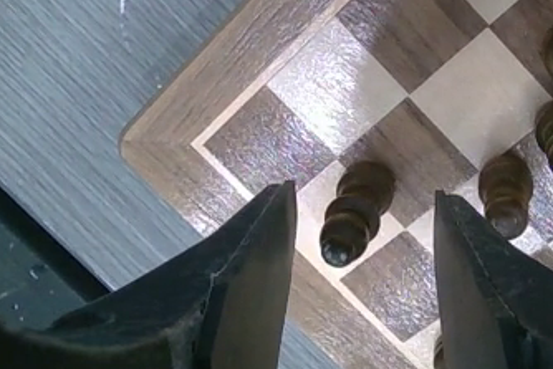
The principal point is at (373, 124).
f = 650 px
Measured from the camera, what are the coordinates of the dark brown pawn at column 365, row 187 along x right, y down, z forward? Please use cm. (-0.2, 1.8, 18.3)
